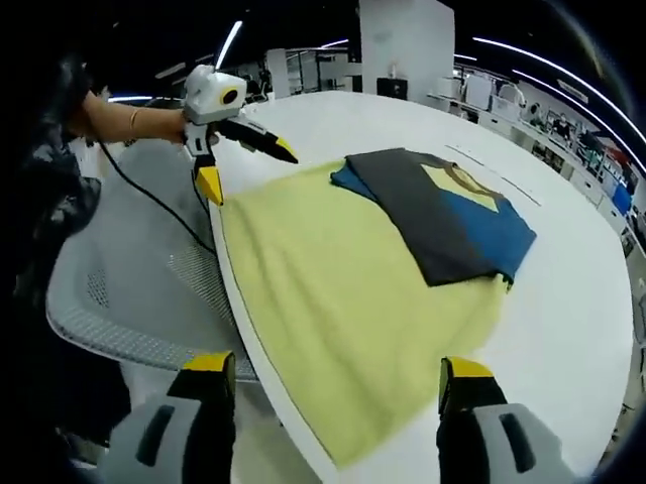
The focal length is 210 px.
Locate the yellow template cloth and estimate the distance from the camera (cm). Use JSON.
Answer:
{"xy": [333, 292], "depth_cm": 19.5}

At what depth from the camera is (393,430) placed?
0.12 metres

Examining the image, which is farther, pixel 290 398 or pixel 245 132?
pixel 245 132

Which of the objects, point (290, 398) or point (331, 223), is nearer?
point (290, 398)

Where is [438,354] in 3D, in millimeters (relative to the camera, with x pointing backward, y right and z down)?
(-150, 87, 79)

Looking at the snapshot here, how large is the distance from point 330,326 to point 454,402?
0.12 metres

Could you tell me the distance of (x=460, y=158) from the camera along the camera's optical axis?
401 millimetres

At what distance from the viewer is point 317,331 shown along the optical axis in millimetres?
172

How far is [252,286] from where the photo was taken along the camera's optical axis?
20.3 centimetres

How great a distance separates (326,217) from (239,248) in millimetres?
114

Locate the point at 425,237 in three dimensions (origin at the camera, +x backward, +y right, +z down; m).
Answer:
(-0.233, 0.107, -0.026)

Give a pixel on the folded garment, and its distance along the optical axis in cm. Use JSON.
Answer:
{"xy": [444, 217], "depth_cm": 25.4}

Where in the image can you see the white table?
(585, 303)

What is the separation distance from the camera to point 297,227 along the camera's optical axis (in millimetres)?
255

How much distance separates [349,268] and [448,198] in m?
0.20

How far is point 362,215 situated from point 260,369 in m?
0.21

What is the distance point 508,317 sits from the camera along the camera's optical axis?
0.530 feet

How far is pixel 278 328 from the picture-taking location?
0.572 feet

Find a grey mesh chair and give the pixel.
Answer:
(131, 292)

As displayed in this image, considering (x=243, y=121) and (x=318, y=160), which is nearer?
(x=243, y=121)

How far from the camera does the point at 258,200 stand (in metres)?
0.30
